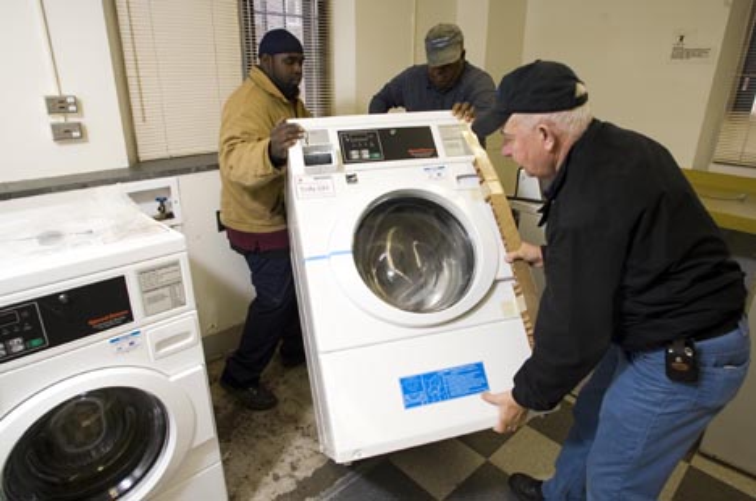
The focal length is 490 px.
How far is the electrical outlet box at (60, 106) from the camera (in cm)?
171.1
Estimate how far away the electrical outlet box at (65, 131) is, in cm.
174.8
